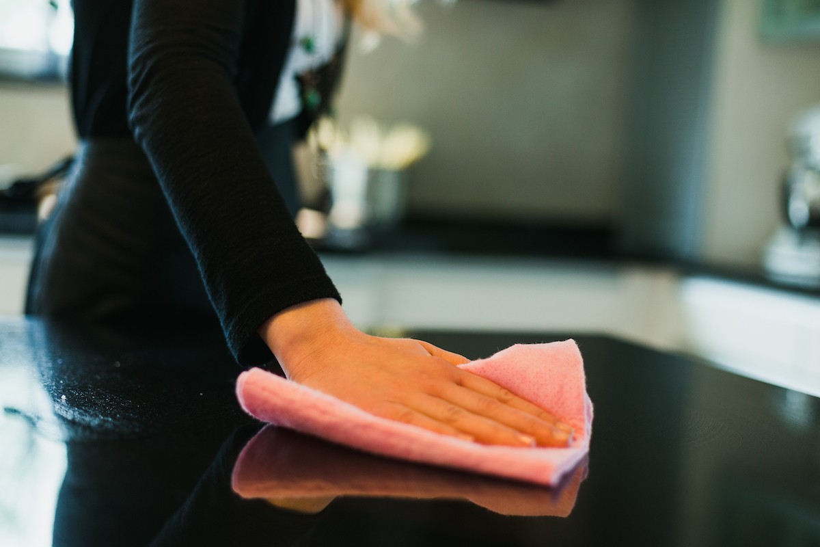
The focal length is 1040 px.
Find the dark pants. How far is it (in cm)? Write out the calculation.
Position in the image: (126, 238)
Endpoints: (25, 303), (291, 143)
Span in pixels = √((291 - 25)² + (303 - 143)²) = 310 px
True span ≈ 30.6 cm
Distance from the camera = focal length × true span / span in pixels = 1040 × 30.6 / 310 = 102.7 cm
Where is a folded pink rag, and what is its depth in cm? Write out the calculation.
Position in the image: (423, 445)
Endpoints: (246, 411), (590, 414)
Span in pixels = √((590 - 246)² + (414 - 411)²) = 344 px
True span ≈ 18.0 cm
Distance from the camera = focal length × true span / span in pixels = 1040 × 18.0 / 344 = 54.4 cm
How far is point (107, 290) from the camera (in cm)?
100.3
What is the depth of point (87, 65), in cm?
97.7
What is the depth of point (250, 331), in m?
0.617
